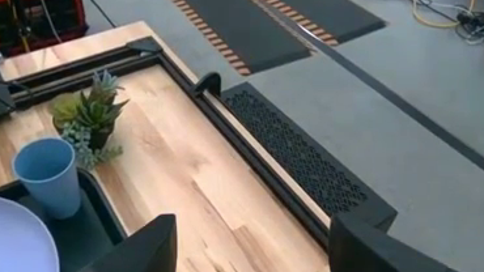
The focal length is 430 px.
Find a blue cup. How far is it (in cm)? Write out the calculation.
Location: (43, 160)
Endpoints: (30, 143), (79, 208)
Apparent size = √((79 − 30)² + (208 − 143)²) = 81 px
True size ≈ 11.7 cm
Depth = focal length × true size / apparent size = 430 × 11.7 / 81 = 62.1 cm
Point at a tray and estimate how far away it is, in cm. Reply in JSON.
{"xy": [96, 229], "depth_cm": 62.9}
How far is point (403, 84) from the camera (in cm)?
226.9
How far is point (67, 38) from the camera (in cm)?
242.1
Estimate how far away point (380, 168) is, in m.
1.855
